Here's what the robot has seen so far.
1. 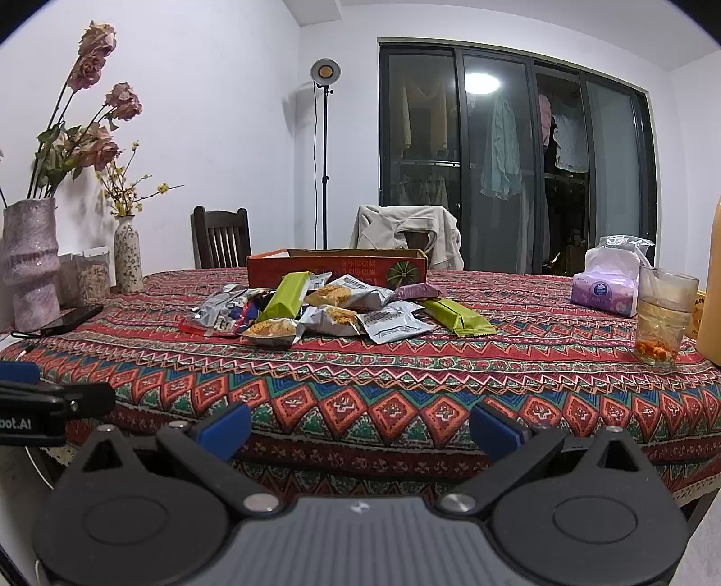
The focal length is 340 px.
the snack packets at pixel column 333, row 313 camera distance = 1.2 feet
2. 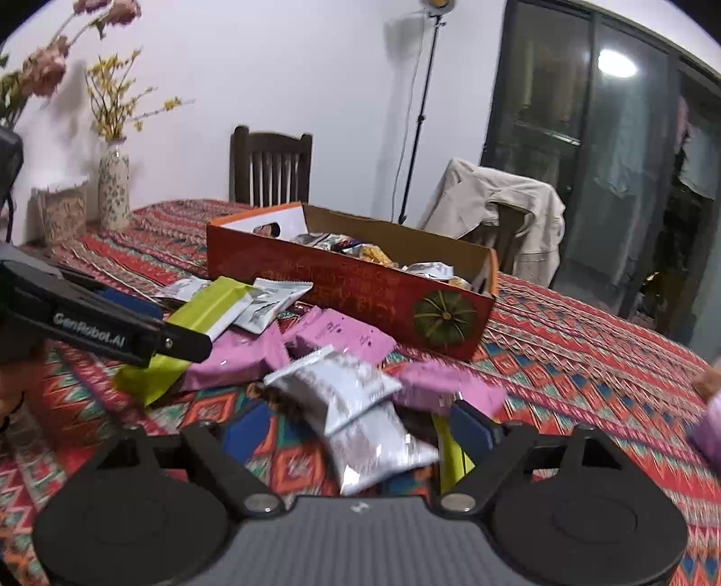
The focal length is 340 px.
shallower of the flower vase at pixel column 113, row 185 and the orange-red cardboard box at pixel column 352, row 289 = the orange-red cardboard box
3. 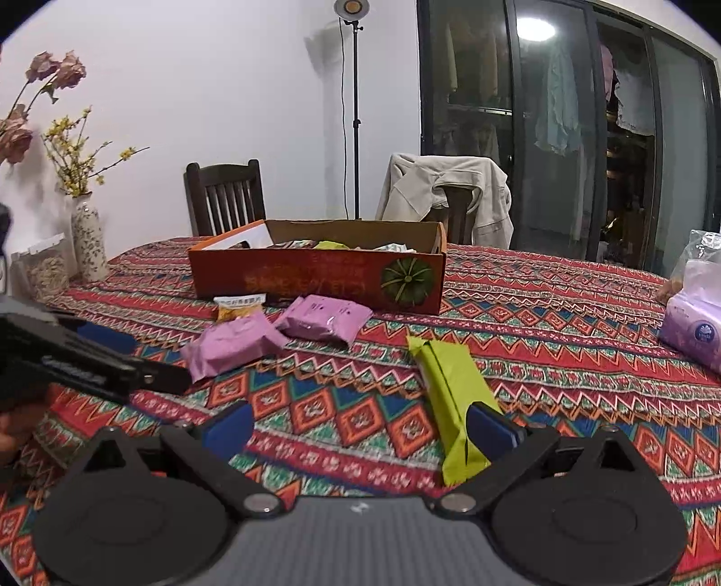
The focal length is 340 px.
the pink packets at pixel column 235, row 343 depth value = 0.9 feet
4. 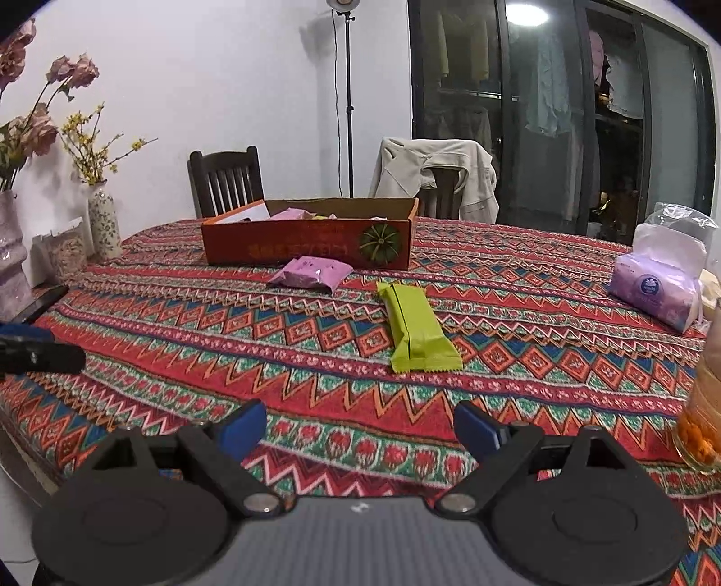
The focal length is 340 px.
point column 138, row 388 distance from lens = 0.8 feet
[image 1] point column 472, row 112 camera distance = 7.2 feet
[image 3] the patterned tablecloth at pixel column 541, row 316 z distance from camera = 1.2 feet
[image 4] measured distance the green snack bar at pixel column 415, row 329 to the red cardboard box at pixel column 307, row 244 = 0.8 feet
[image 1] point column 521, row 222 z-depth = 8.4 feet
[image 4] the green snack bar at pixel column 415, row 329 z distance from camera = 0.9 feet
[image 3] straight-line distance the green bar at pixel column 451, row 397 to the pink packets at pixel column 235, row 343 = 0.6 feet
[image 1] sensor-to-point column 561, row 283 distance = 2.5 feet
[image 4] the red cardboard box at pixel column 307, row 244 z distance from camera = 1.5 feet
